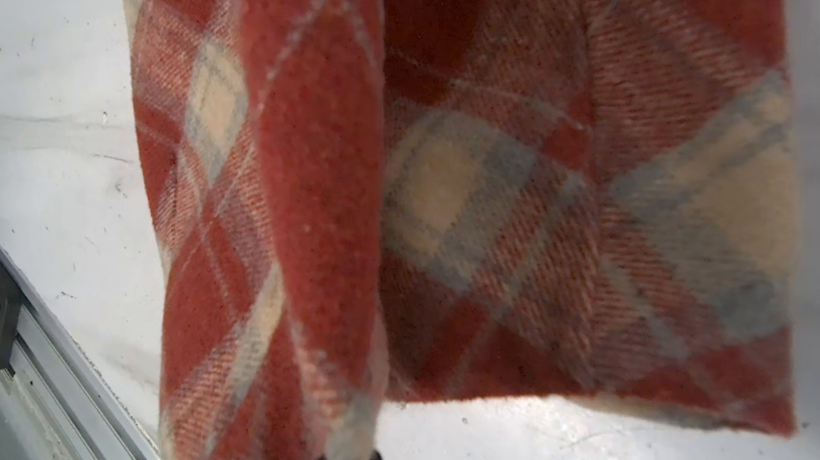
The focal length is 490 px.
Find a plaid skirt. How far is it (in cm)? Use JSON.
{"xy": [463, 104], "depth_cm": 12.5}
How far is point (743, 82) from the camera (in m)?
0.11
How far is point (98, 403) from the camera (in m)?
0.30
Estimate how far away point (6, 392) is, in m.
0.37
